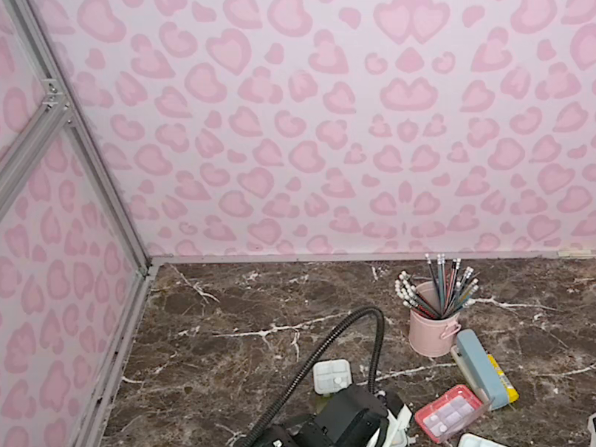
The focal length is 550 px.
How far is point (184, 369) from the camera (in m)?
1.057
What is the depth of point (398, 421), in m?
0.724
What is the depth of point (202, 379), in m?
1.044
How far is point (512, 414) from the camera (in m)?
0.989
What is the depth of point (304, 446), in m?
0.607
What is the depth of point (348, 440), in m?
0.606
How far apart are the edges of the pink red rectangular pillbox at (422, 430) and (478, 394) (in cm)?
12.1
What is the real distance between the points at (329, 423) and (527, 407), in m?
0.516
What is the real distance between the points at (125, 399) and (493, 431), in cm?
67.0
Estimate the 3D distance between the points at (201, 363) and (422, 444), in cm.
45.2
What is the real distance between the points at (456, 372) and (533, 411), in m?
0.154
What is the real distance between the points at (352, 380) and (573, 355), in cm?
43.0
